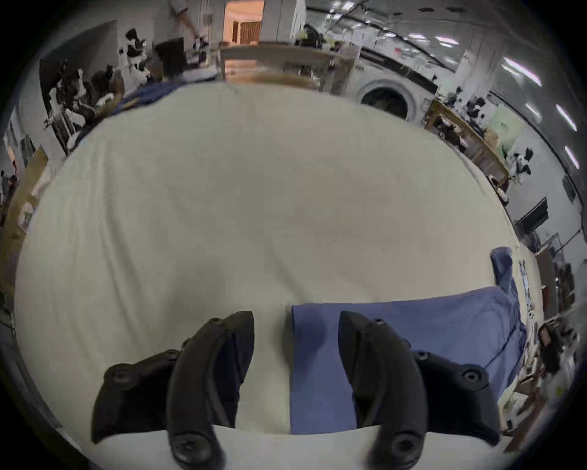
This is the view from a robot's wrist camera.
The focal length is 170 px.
greater camera distance (point column 401, row 300, point column 182, row 109) ... point column 182, row 109
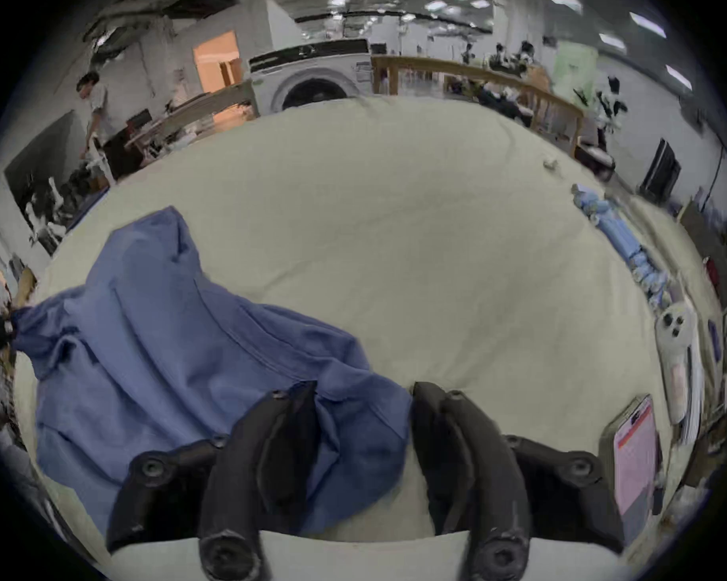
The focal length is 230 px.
greater camera distance (point column 486, row 126, point column 548, row 296) ... point column 486, row 126
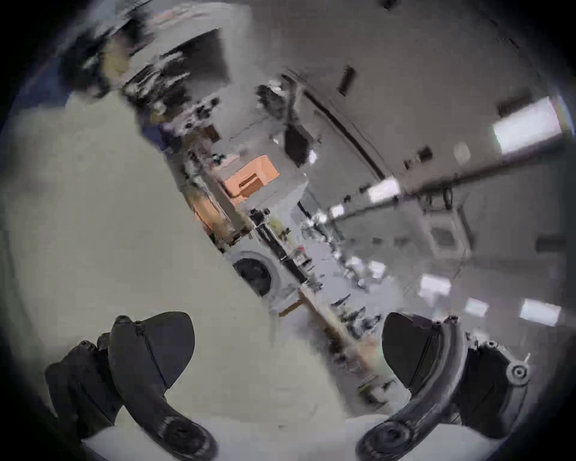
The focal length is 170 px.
greater camera distance (point column 263, row 294, point column 248, row 137) ... point column 248, row 137
